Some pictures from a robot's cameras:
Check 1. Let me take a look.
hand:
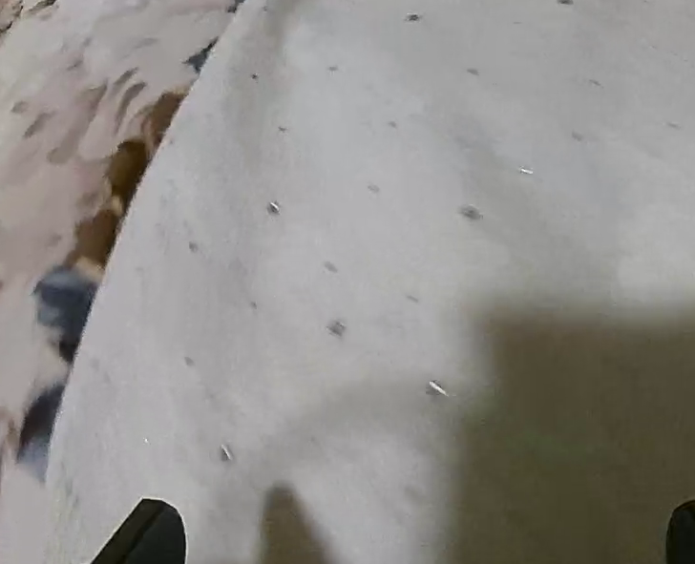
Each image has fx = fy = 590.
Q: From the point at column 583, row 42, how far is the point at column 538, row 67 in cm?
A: Approximately 2.4 cm.
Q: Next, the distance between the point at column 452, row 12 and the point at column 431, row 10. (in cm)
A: Approximately 0.8 cm.
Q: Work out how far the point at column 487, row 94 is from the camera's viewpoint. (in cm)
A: Approximately 18.9 cm.
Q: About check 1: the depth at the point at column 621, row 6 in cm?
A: Approximately 19.9 cm.
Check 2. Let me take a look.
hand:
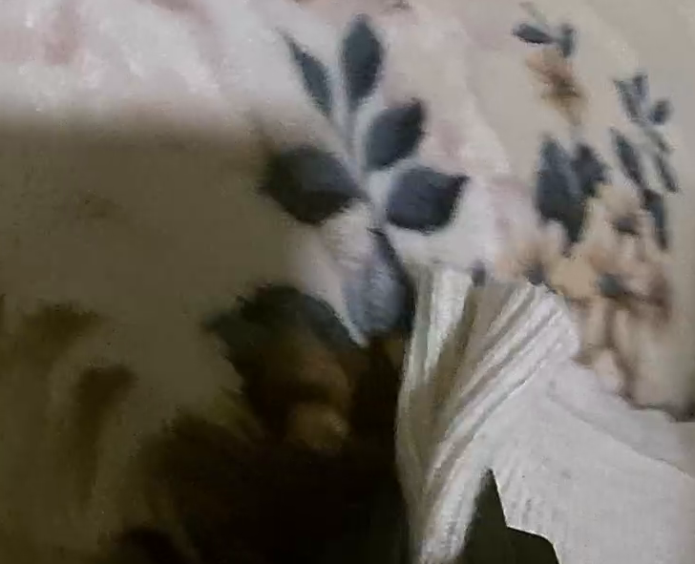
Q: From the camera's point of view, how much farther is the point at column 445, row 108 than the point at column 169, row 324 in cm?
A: Approximately 5.6 cm.
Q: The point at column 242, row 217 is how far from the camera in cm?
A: Approximately 12.8 cm.
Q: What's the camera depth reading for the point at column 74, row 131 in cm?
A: Approximately 10.7 cm.
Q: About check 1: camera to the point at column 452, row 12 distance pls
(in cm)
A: Approximately 21.0 cm.
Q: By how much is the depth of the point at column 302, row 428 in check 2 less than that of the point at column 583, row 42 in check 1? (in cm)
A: 6.6 cm.
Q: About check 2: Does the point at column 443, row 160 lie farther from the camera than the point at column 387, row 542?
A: Yep.
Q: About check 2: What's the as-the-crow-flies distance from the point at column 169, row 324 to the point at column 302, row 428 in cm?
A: Approximately 3.8 cm.
